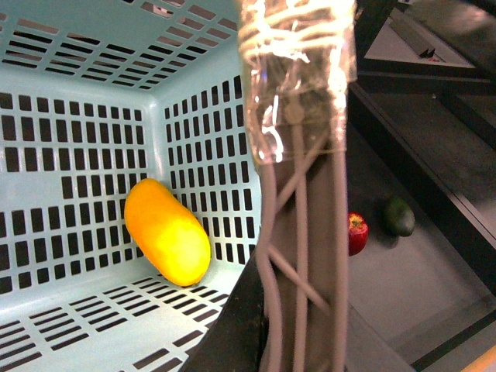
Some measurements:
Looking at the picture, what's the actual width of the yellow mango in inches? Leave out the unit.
2.3
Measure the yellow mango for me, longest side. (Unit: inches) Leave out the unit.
4.1
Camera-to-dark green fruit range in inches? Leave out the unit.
27.1
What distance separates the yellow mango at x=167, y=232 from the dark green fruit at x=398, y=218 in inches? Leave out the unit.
23.0
